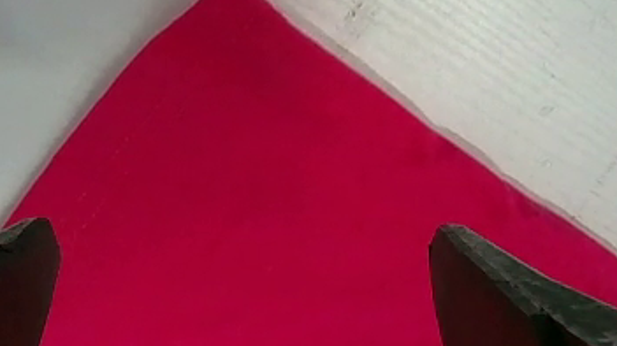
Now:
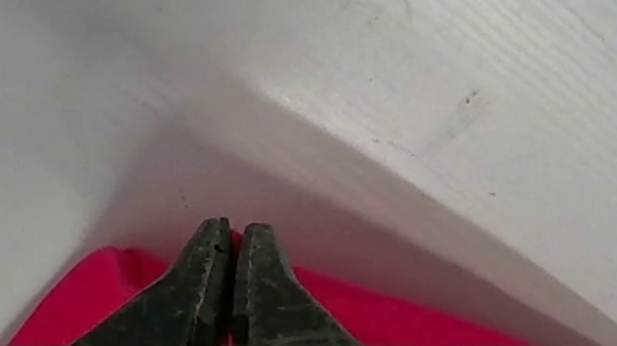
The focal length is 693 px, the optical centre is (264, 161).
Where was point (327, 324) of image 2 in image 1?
on the gripper
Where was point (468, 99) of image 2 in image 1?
[354, 11]
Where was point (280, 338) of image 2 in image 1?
on the gripper
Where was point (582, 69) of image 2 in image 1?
out of view
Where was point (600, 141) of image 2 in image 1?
[484, 41]
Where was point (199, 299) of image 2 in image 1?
on the gripper
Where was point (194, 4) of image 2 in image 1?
out of view
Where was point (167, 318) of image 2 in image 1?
on the gripper
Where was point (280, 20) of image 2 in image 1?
out of view
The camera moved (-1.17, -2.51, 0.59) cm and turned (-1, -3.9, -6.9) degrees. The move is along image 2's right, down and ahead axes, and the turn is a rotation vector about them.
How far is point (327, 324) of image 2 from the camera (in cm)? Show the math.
Match in image 1: it moves with the camera, so can't triangulate
Estimated depth ~ 8.9 cm
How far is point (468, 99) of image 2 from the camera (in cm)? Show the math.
Match in image 1: (354, 11)
Lens distortion: small
Without the rotation = (354, 11) rotated by (1, 3.9, 6.9) degrees = (421, 11)
Parallax in y = 11 - 99 = -88 px
Pixels from centre = 11 - 161 = -150 px
Depth = (focal length * move down - pixels from centre * move ahead) / parallax = (693 * (-2.51) - (-150) * 0.59) / (-88) = (-1739.43 - (-88.5)) / (-88) = -1650.93 / (-88) = 18.8 cm
